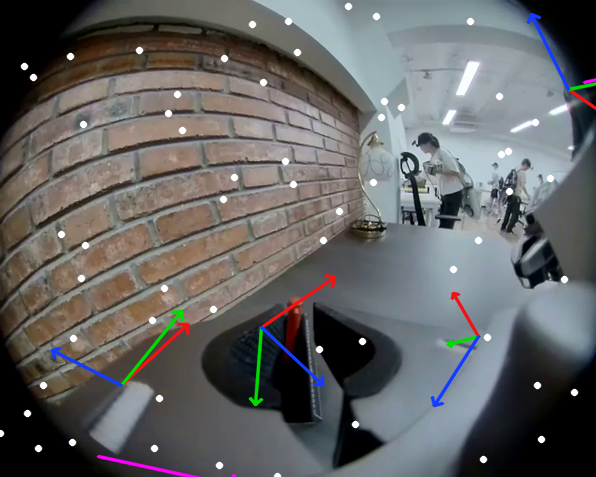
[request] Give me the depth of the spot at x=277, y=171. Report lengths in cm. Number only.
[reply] 34.4
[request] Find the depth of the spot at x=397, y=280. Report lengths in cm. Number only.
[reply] 28.9
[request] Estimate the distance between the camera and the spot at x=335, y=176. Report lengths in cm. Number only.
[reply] 56.2
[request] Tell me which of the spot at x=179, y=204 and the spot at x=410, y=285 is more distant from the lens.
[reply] spot at x=410, y=285
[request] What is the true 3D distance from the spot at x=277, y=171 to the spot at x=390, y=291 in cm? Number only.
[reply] 39.7
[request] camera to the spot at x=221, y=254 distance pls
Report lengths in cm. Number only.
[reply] 26.7
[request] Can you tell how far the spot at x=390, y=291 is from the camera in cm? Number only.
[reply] 26.5
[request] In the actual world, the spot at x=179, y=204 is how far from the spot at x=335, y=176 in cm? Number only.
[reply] 55.4
